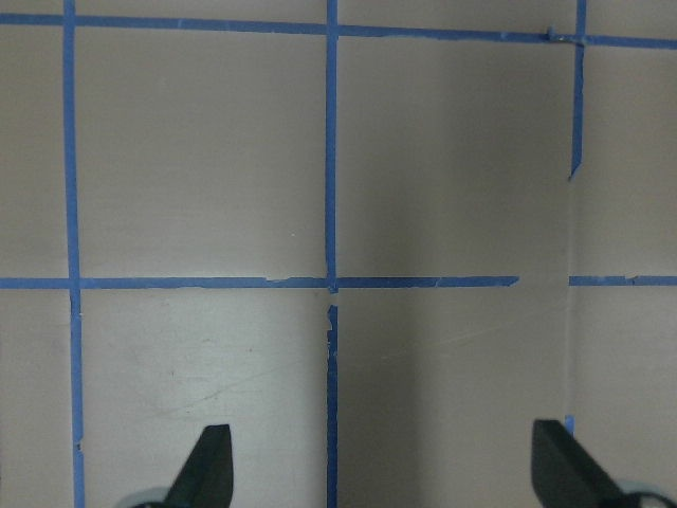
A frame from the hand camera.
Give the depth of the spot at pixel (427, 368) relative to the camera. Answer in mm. From where the picture was taken, the spot at pixel (427, 368) is about 487 millimetres away.
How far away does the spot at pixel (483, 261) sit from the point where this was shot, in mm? The spot at pixel (483, 261) appears at a camera distance of 486 millimetres.
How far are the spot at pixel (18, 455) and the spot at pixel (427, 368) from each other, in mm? The spot at pixel (427, 368) lies at a distance from the spot at pixel (18, 455) of about 399 millimetres.
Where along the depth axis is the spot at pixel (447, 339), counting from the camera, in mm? The camera's distance to the spot at pixel (447, 339) comes out to 487 millimetres.
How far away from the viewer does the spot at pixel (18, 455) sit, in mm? From where the picture was taken, the spot at pixel (18, 455) is about 461 millimetres away.
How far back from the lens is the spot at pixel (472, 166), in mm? The spot at pixel (472, 166) is at a depth of 481 millimetres.
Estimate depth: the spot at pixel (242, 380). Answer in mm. The camera's distance to the spot at pixel (242, 380) comes out to 474 millimetres.
